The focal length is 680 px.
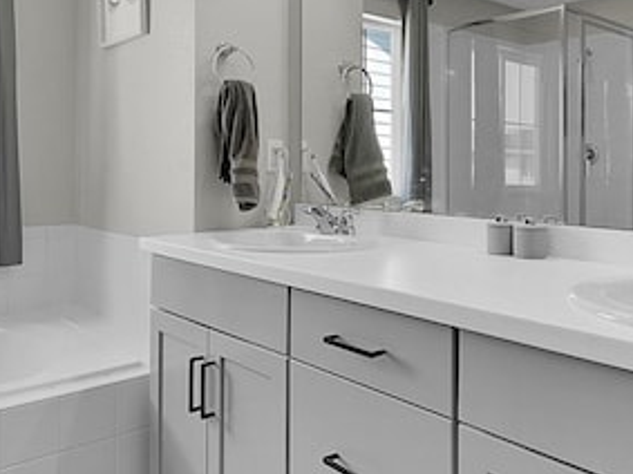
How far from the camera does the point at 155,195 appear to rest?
2509mm

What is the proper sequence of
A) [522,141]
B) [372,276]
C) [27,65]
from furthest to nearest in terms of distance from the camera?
[27,65]
[522,141]
[372,276]

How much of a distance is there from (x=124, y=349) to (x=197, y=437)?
71cm

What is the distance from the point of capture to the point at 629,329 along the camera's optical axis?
0.92 meters

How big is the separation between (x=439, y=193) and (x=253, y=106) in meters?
0.70

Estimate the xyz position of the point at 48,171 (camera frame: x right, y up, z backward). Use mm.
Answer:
(-1187, 307, -3089)

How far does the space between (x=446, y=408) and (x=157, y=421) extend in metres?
1.23

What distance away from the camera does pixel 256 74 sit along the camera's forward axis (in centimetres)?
236

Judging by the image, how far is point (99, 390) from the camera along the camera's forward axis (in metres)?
2.16

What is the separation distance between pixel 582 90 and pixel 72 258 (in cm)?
241

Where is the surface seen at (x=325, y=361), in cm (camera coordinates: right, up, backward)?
(2, -25, -143)

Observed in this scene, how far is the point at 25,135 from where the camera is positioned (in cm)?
302

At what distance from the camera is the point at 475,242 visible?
189 centimetres

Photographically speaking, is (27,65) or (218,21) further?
(27,65)

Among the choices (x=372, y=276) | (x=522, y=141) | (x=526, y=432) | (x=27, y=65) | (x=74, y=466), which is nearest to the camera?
(x=526, y=432)

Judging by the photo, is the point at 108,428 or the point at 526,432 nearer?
the point at 526,432

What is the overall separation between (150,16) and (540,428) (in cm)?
206

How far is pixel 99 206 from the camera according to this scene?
2.94 meters

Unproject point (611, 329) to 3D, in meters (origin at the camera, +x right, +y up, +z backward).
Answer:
(0.41, -0.13, -0.93)

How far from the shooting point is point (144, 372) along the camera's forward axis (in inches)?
89.2

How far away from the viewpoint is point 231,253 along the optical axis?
1742 mm

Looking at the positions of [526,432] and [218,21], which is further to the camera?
[218,21]

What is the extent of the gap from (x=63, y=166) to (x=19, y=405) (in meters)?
1.40
